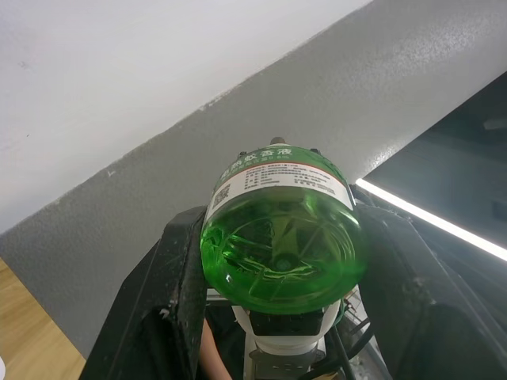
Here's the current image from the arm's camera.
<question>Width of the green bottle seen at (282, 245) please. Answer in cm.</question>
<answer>approx. 3.8cm</answer>
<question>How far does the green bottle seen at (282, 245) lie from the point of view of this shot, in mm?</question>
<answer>approx. 75mm</answer>
